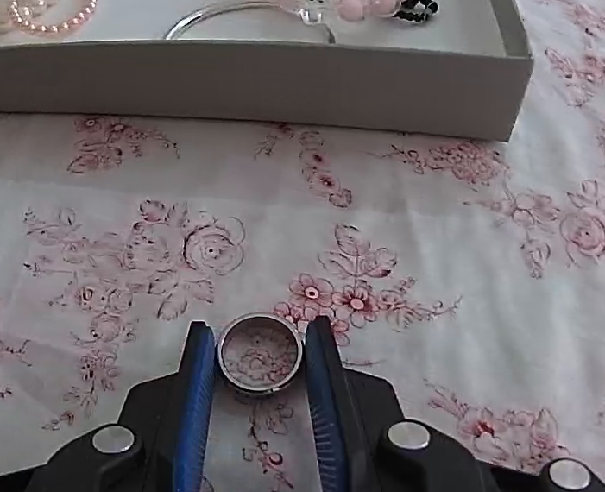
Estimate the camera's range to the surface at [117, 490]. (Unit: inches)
2.7 inches

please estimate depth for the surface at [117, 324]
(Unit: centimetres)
13.6 centimetres

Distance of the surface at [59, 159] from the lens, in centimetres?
17.1 centimetres

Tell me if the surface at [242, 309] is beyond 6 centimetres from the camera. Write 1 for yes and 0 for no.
1

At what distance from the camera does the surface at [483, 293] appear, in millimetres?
139 millimetres

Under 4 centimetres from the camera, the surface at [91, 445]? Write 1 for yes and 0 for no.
0

